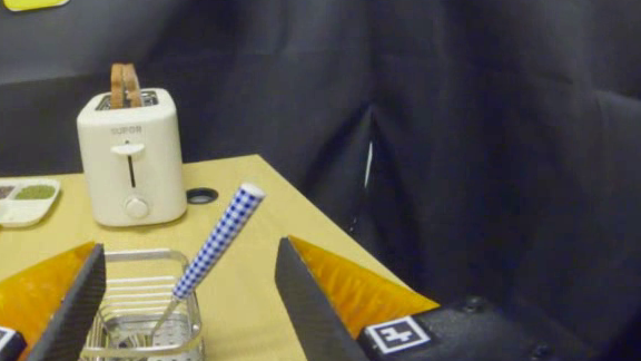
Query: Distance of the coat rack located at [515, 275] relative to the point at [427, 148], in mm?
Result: not visible
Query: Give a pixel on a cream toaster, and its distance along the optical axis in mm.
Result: [131, 157], 359 mm
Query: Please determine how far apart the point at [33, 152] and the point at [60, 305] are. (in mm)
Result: about 688 mm
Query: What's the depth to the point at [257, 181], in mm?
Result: about 579 mm
